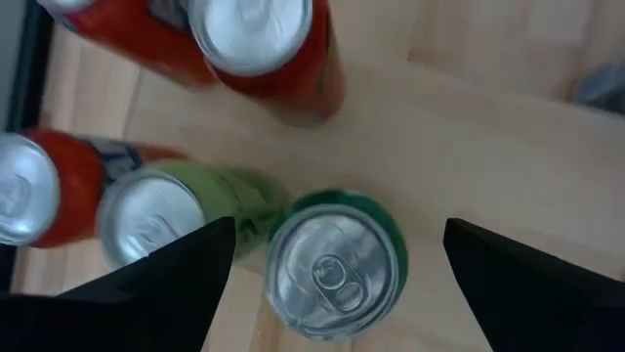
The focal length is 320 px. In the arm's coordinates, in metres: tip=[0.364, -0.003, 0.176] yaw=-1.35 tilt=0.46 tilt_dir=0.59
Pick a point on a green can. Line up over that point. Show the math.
Green can: pixel (336, 269)
Going straight down, the gripper lands at: (347, 231)
Error right in the picture ≈ -0.004 m
Error up in the picture ≈ -0.015 m
Picture right, in the arm's axes = (cos(yaw), sin(yaw)) = (cos(-1.35), sin(-1.35)) = (0.219, -0.976)
Picture up, in the arm's axes = (-sin(yaw), cos(yaw)) = (0.976, 0.219)
Move = error right · picture right + error up · picture up = -0.004 · (0.219, -0.976) + (-0.015) · (0.976, 0.219) = (-0.016, 0.001) m
New position = tip + move = (0.364, -0.003) + (-0.016, 0.001) = (0.348, -0.002) m
Distance to move = √((-0.016)² + 0.001²) = 0.016 m
Lined up to begin with (within 0.02 m)? 0.016 < 0.02, so yes
